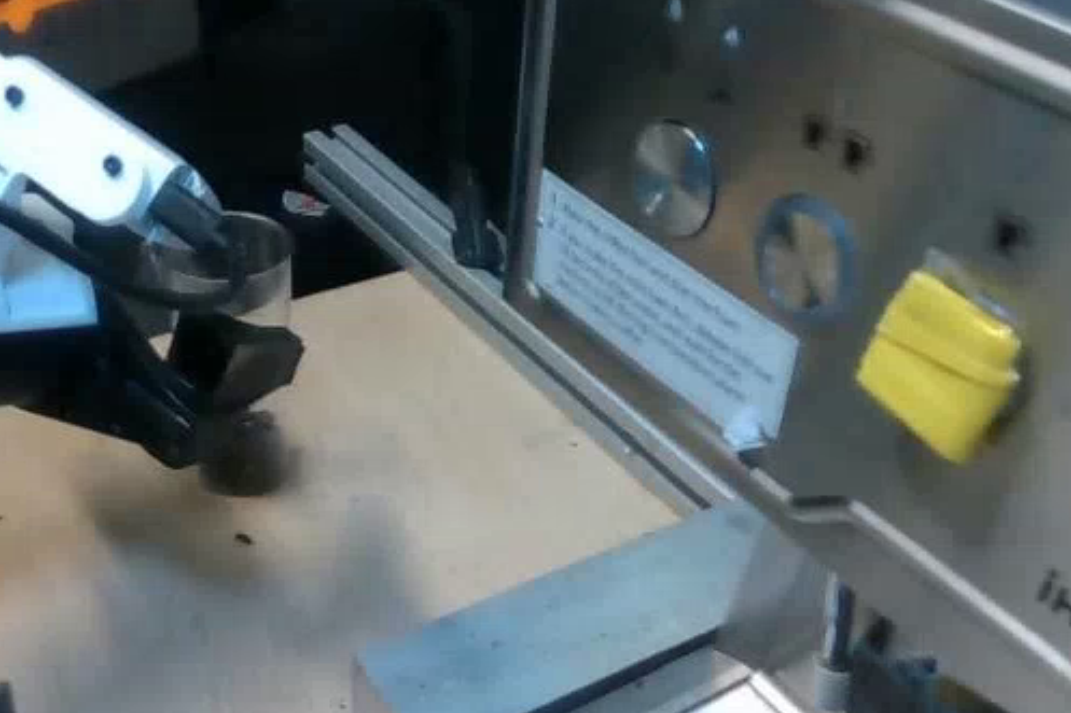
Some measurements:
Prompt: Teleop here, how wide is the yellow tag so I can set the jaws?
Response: 21 millimetres

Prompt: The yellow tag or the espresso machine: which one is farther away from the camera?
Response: the espresso machine

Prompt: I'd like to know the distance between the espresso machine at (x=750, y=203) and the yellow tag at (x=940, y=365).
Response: 43 millimetres

